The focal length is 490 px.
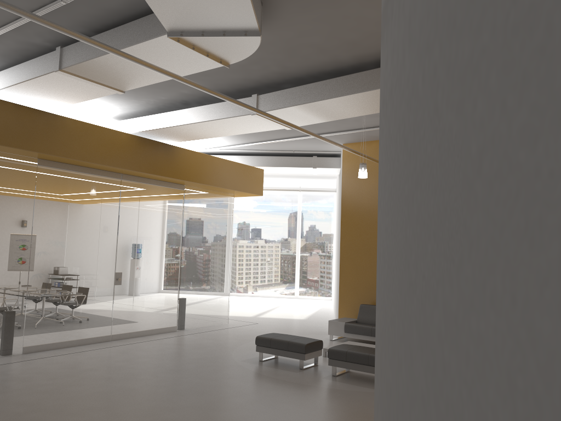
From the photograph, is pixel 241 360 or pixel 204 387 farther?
pixel 241 360

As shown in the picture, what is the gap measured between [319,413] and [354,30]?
4512mm

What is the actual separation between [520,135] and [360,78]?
6.01m

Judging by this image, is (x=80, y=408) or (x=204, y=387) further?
(x=204, y=387)

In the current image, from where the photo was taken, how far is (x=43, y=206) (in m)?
8.39

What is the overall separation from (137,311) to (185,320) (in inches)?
55.0

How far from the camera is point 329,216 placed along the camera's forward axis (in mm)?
19710

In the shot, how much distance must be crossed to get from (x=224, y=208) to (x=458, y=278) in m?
11.0

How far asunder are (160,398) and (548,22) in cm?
602

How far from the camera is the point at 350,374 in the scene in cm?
746

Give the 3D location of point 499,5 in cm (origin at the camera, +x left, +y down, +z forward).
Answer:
(-50, -47, 111)

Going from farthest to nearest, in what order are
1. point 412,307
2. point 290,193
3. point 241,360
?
point 290,193
point 241,360
point 412,307

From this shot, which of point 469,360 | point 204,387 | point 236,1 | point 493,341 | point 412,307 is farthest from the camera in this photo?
point 204,387

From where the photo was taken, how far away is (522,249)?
947 millimetres

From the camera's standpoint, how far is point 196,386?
6.50 meters

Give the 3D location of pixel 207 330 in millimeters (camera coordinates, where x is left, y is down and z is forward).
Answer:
(1660, 2737, 11110)

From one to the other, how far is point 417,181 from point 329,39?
14.8 feet

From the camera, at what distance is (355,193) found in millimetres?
11450

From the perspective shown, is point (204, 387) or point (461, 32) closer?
point (461, 32)

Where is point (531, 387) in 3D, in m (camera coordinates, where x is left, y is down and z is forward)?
(-0.46, 0.32, 0.89)

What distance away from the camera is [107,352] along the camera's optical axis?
27.6 feet

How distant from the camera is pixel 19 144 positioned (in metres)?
7.59

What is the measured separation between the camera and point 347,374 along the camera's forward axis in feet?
24.6
